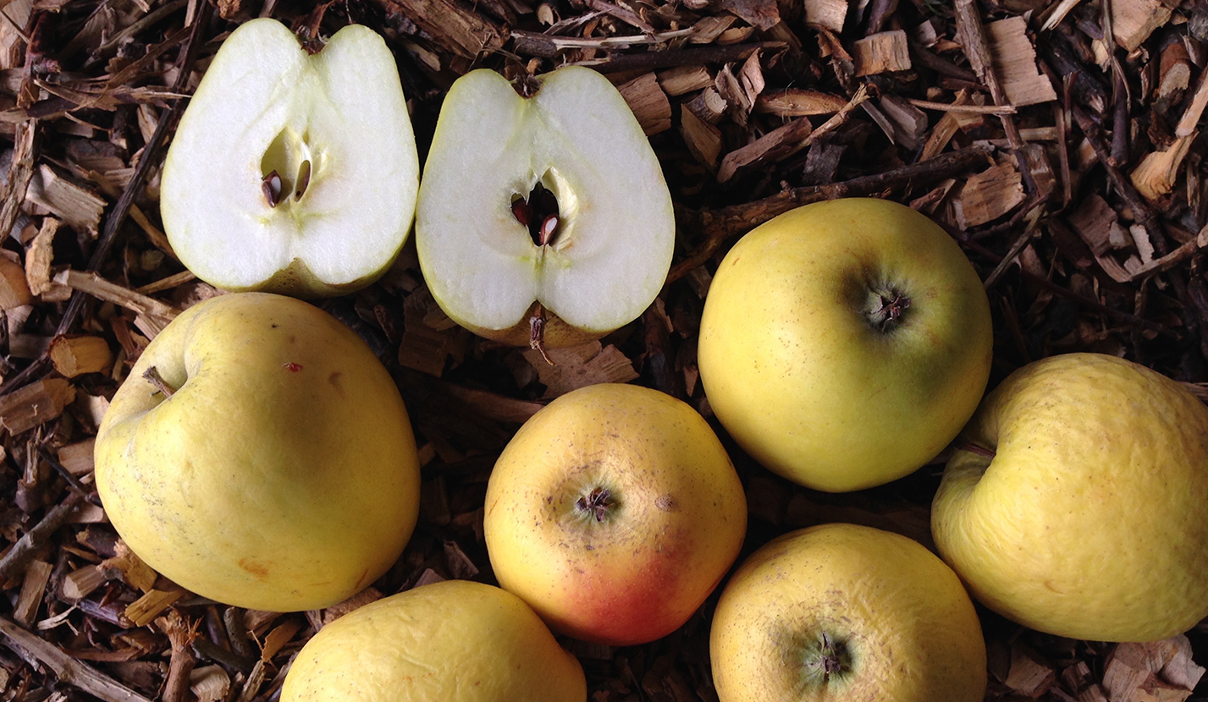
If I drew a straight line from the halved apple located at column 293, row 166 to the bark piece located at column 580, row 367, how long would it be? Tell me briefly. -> It's about 88 millimeters.
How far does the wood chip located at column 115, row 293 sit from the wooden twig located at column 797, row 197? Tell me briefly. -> I get 180 millimeters.
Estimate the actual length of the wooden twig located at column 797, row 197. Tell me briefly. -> Roughly 89 millimeters at its longest.
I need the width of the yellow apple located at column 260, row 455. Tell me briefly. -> roughly 72 millimeters
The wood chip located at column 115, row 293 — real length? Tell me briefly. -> around 33 millimeters
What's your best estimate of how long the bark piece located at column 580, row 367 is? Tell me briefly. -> 25 millimeters or so.
